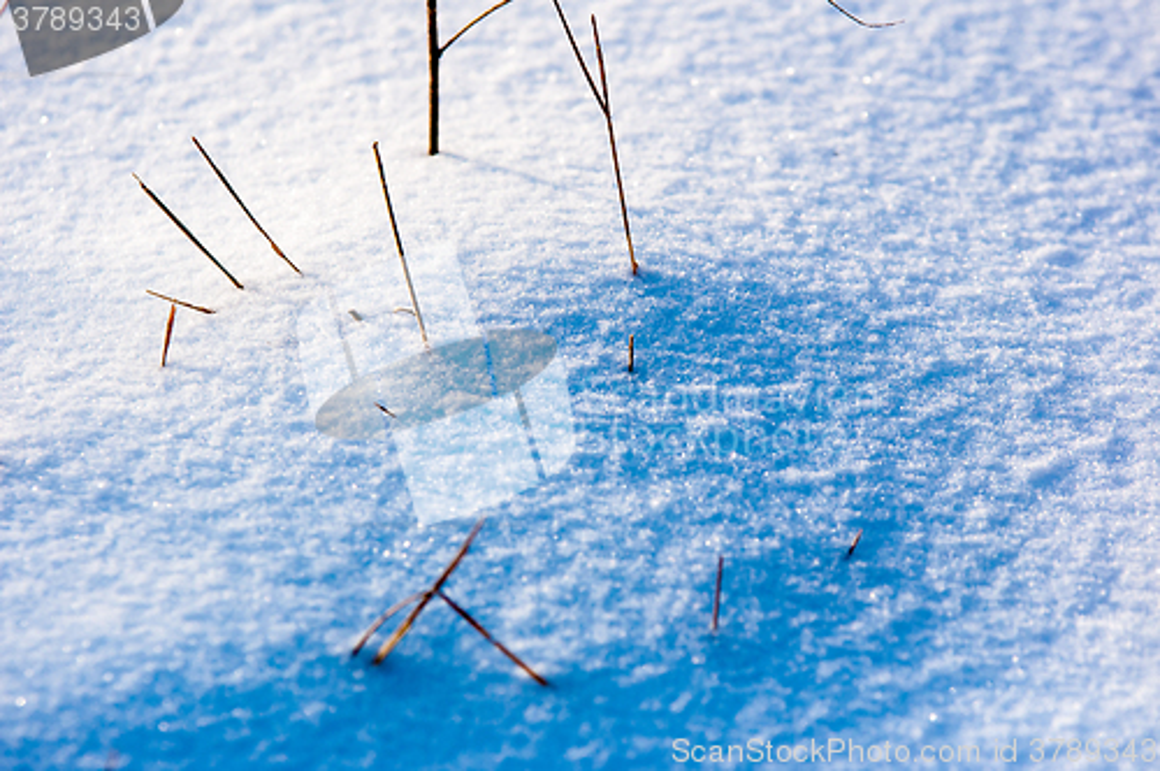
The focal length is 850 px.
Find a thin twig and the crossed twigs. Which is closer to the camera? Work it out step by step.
Thin twig: pixel (613, 147), depth ~ 44.0 cm
Crossed twigs: pixel (423, 604), depth ~ 36.0 cm
Depths: 36.0 < 44.0
Closer to the camera: crossed twigs
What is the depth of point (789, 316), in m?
0.495
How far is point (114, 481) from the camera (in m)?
0.420
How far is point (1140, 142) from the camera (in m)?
0.627
